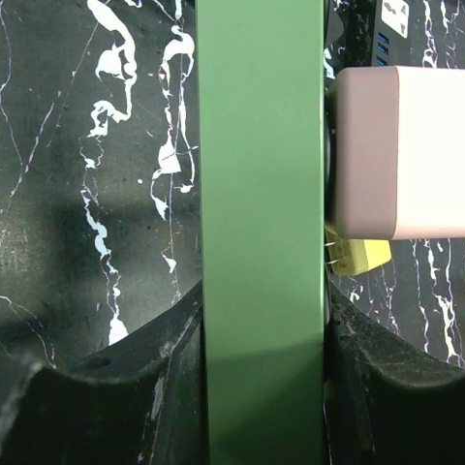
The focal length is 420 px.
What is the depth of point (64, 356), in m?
0.21
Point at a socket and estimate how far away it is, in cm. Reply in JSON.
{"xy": [373, 48], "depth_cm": 33.0}
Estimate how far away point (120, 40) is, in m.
0.24
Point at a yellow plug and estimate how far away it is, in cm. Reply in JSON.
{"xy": [357, 257], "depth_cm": 30.7}
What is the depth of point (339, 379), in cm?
9.6
